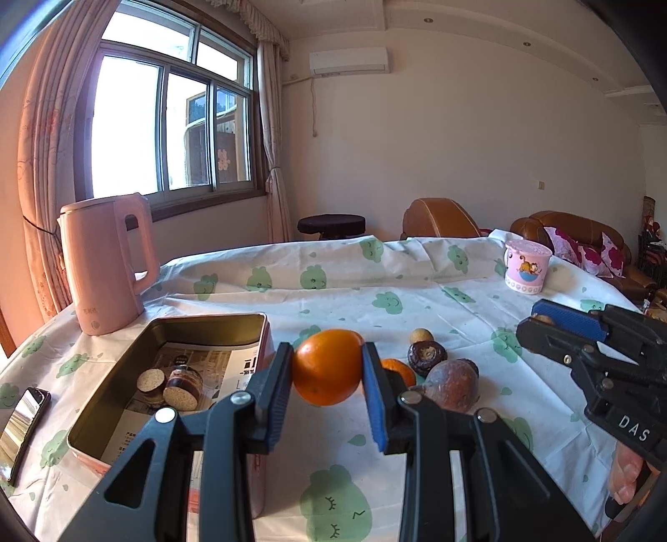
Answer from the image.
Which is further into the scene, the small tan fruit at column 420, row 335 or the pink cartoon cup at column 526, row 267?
pink cartoon cup
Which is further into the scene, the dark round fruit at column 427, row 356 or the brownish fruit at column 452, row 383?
dark round fruit
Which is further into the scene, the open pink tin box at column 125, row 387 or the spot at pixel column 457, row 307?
spot at pixel column 457, row 307
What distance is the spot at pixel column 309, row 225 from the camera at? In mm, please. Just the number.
2091
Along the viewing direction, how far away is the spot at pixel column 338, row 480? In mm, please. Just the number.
135
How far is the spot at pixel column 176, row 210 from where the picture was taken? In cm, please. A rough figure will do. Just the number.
124
